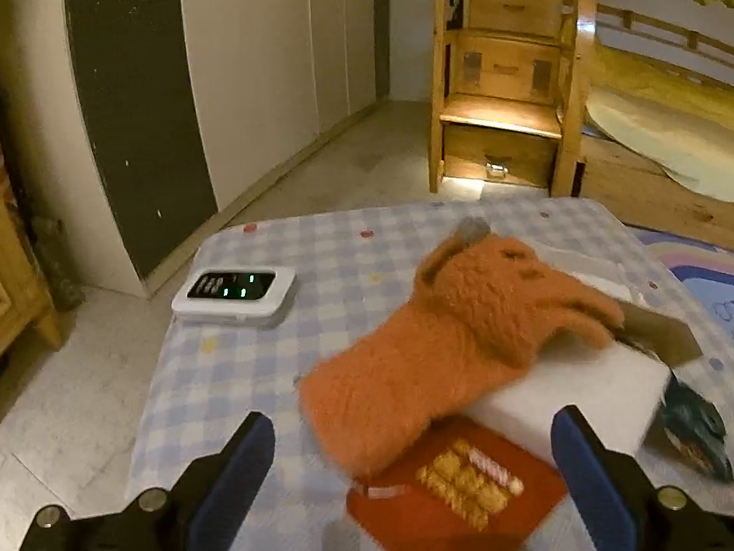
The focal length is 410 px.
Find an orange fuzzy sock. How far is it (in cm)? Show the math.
Pixel: (484, 305)
Edge pixels: (305, 414), (561, 272)
Apparent span = sqrt((561 - 305)**2 + (414 - 272)**2) = 293 px
Actual span ~ 13.8 cm
Distance from the camera = focal length * actual span / apparent span = 410 * 13.8 / 293 = 19.3 cm
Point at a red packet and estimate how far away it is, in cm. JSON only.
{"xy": [463, 499], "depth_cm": 17.3}
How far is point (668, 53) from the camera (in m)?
1.803
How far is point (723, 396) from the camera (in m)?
0.225
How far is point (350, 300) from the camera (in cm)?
30.5
